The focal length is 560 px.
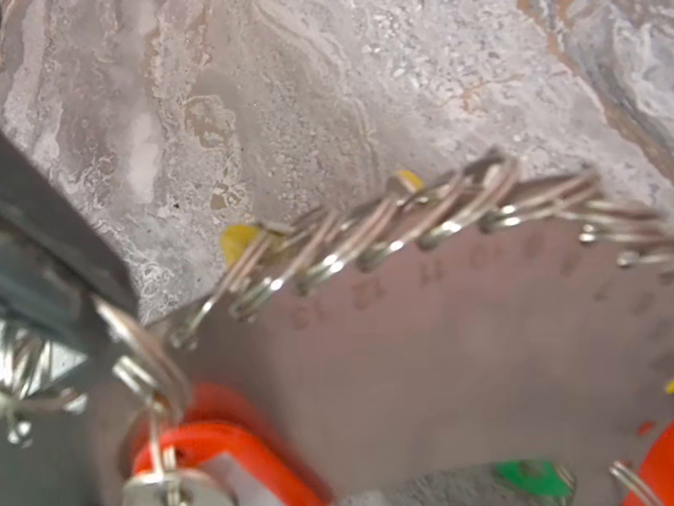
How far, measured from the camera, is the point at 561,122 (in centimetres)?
18.9

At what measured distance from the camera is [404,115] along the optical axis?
0.191 m

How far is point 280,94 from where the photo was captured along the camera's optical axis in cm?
19.4

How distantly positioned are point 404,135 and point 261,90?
5.0cm

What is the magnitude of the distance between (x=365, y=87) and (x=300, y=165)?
0.033m

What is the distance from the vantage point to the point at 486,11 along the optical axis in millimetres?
201

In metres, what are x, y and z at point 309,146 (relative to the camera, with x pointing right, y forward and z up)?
(-0.011, 0.189, 0.033)

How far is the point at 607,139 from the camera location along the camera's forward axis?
187mm

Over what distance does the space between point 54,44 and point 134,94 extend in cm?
4.6

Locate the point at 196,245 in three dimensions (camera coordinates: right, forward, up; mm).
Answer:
(-47, 179, 2)

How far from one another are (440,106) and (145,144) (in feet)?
0.327

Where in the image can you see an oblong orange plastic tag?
(255, 477)

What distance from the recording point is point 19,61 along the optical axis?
20.2cm

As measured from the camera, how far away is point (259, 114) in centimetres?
19.2

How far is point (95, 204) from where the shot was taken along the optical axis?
0.603ft
